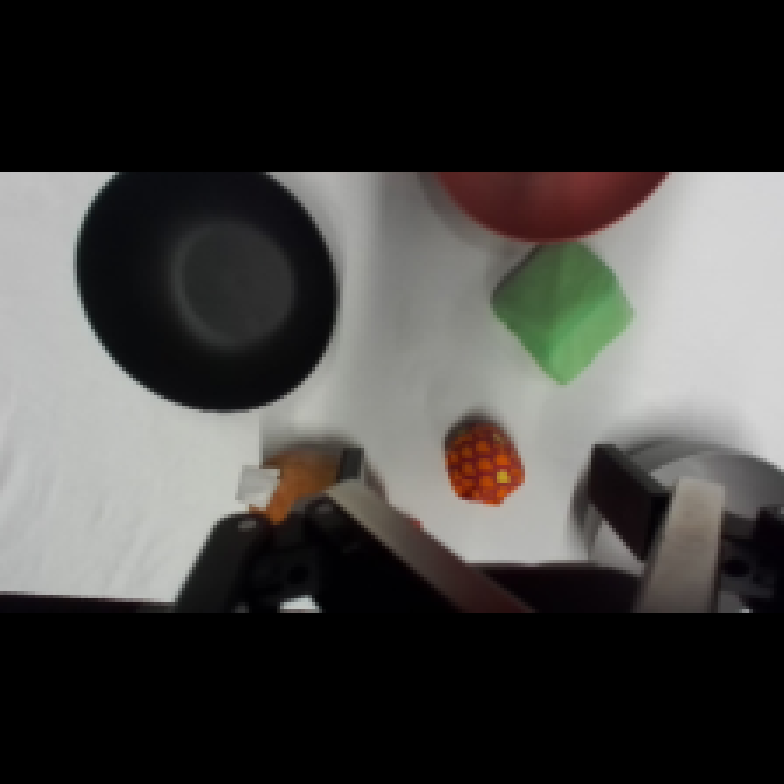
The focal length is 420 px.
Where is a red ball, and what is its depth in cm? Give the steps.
Location: (484, 463)
Edge pixels: (484, 418), (484, 502)
Apparent span = 502 - 418 = 84 px
True span ≈ 7.2 cm
Distance = focal length × true span / apparent span = 420 × 7.2 / 84 = 36.0 cm
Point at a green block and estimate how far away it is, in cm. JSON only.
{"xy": [561, 309], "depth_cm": 31.8}
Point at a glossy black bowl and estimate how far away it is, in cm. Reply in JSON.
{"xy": [208, 288], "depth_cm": 34.9}
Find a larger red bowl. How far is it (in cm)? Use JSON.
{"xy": [551, 197], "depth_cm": 32.6}
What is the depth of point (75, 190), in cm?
32.7
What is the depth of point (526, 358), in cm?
37.2
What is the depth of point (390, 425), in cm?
39.0
